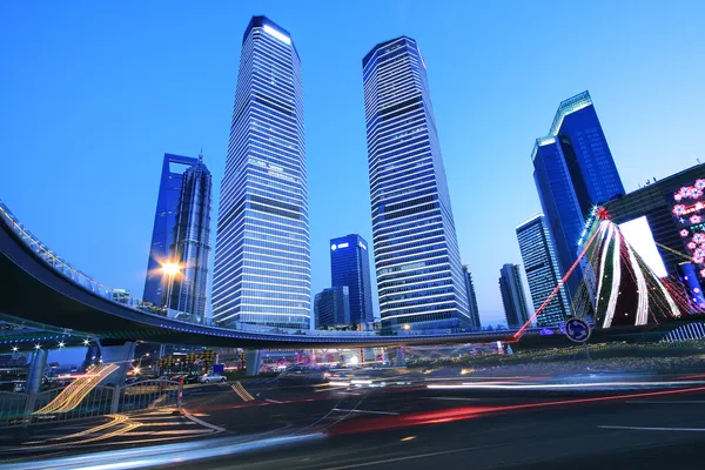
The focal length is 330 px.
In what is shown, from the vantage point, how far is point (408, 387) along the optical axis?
83.4 ft

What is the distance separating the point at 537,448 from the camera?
682 cm

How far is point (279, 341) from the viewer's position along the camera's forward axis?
7494cm

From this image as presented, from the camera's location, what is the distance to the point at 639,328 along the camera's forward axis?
6381 centimetres

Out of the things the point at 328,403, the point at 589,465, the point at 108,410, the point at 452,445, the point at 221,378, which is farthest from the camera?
the point at 221,378

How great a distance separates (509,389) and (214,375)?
2385 inches

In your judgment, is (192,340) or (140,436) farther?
(192,340)

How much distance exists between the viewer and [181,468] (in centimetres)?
757

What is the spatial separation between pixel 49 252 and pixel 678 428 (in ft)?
116

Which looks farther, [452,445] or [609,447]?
[452,445]

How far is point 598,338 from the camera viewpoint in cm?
6781

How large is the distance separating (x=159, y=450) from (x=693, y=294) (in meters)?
96.5

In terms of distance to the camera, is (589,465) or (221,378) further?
(221,378)

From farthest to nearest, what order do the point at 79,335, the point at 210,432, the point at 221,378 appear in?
the point at 221,378, the point at 79,335, the point at 210,432

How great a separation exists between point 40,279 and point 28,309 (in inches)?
398

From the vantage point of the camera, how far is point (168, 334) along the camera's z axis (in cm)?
5525

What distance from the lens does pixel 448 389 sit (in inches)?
823

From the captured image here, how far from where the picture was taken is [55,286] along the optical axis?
2788cm

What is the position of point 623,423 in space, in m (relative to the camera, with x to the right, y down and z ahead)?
(6.63, 4.62, 8.15)

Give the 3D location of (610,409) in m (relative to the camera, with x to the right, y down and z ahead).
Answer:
(7.81, 5.28, 10.07)

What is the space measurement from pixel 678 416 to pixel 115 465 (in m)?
14.1

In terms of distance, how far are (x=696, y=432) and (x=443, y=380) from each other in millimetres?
22101

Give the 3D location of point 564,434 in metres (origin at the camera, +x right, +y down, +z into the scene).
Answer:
(4.95, 4.64, 7.76)
